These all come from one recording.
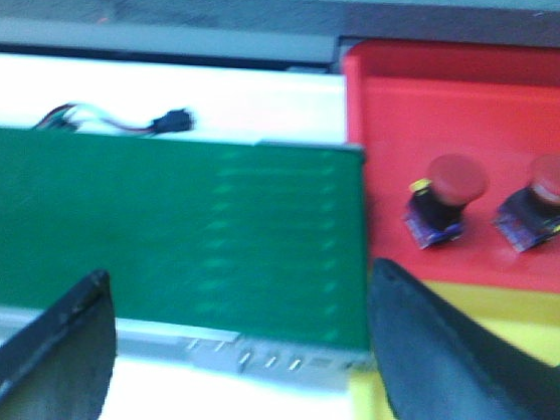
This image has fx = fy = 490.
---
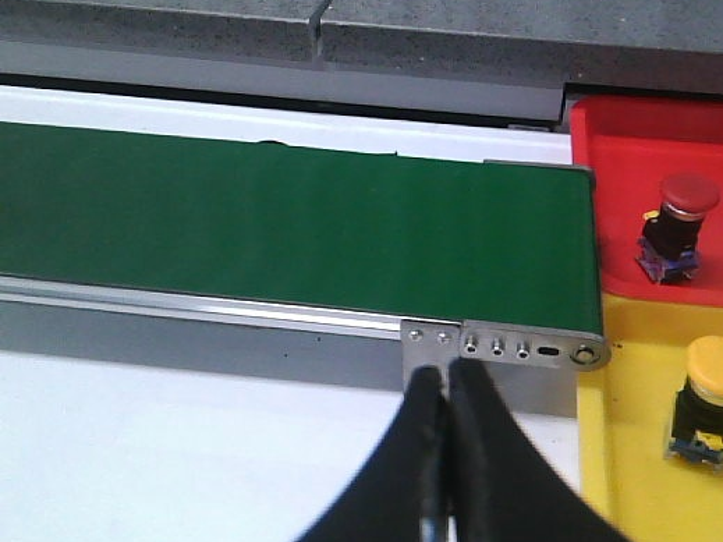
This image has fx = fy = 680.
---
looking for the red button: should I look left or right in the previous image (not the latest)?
right
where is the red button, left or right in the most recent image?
right
